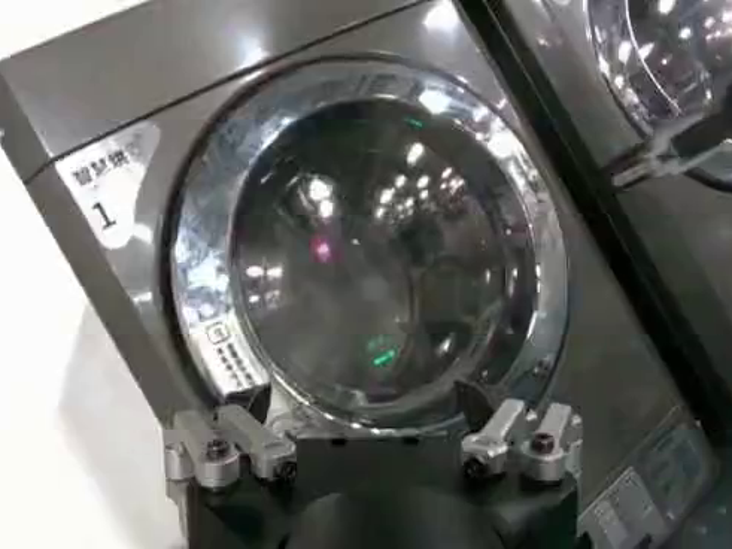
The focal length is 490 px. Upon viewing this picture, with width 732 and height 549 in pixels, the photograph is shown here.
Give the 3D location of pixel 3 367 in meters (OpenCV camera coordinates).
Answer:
(-0.820, 0.211, 1.063)

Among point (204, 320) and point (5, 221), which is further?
point (5, 221)

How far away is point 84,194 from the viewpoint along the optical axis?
540mm

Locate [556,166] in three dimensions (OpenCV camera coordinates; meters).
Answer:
(0.319, -0.182, 0.841)

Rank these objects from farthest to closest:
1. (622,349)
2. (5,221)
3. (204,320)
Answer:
(5,221) > (622,349) > (204,320)

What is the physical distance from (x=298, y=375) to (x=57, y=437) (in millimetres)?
810

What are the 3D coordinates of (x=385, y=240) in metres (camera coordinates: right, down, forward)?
(0.027, -0.048, 0.704)

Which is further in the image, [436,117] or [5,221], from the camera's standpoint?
[5,221]

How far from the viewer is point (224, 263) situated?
571mm

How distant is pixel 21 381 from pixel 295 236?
2.807ft

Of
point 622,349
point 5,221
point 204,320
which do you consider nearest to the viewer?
point 204,320

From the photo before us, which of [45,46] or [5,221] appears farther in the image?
[5,221]

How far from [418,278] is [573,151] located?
1.179 ft

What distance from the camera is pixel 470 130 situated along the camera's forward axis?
67.9 cm

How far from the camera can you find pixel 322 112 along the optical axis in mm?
628

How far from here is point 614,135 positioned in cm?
81.8

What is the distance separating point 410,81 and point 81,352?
0.975m

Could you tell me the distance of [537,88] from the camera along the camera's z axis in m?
0.820

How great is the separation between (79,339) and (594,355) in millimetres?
1089

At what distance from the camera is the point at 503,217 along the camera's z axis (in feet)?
2.307

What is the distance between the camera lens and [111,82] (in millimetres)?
576

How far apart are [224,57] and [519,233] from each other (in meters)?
0.465

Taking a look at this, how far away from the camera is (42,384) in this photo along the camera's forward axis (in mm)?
1085
